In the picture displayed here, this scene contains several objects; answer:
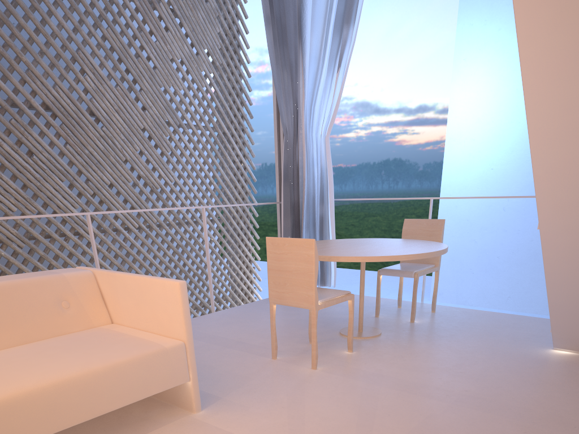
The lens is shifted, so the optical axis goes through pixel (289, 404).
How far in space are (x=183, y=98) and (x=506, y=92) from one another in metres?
5.47

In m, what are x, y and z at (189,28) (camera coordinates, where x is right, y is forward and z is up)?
(-0.81, 3.76, 3.03)

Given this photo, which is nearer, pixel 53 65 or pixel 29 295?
pixel 29 295

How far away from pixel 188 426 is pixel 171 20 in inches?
155

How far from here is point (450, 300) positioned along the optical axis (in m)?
8.42

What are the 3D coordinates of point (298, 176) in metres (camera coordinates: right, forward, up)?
(0.05, 2.42, 1.18)

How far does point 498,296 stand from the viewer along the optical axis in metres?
7.89

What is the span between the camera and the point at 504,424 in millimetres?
1146

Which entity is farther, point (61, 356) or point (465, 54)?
point (465, 54)

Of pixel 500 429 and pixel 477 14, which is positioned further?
pixel 477 14

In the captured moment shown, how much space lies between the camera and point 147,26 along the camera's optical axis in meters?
4.57

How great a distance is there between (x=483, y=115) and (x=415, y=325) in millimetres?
7011

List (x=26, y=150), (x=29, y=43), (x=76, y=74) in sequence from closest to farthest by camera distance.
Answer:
1. (x=29, y=43)
2. (x=76, y=74)
3. (x=26, y=150)

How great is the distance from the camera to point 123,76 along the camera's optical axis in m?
3.38

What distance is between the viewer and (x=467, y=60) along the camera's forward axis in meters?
7.03

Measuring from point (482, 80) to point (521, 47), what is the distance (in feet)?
26.2

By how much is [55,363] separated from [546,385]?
1.30m

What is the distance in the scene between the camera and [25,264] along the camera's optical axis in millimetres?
3121

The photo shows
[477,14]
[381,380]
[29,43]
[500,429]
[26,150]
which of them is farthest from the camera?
[477,14]

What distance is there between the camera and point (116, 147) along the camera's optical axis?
345 cm

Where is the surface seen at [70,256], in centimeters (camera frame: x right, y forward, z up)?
(-159, 337, 107)

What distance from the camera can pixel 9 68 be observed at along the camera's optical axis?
281 centimetres

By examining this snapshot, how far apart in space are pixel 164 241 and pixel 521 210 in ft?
19.4
